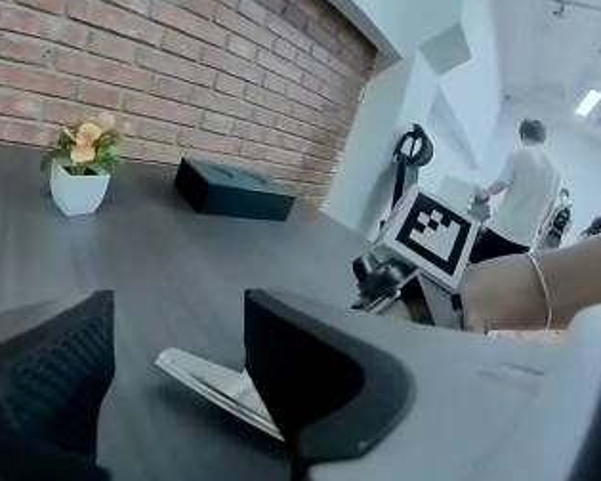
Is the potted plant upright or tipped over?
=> It is standing upright.
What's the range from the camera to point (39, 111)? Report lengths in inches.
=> approx. 15.0 inches
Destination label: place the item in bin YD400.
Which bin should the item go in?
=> It should go in bin YD400.
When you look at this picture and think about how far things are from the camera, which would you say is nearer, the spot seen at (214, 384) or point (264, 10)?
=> the spot seen at (214, 384)
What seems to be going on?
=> Someone seems to be using grippers to handle things at a table, but the exact task isn't clear.
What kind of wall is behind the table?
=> It is a brick wall.
